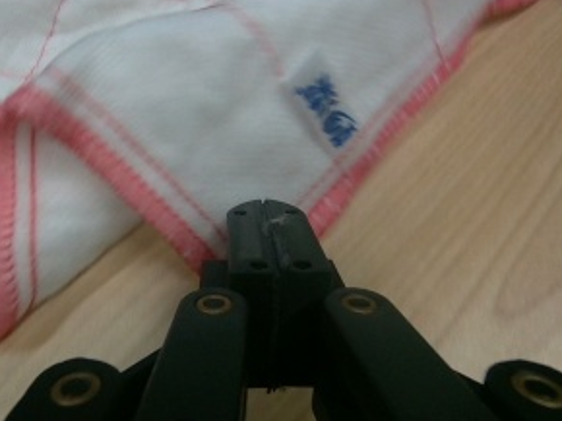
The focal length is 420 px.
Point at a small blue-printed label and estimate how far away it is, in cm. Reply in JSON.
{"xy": [336, 123], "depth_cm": 11.4}
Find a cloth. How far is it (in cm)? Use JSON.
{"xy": [43, 117], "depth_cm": 10.0}
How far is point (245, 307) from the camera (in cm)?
7.1
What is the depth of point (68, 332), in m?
0.110
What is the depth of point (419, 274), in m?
0.107
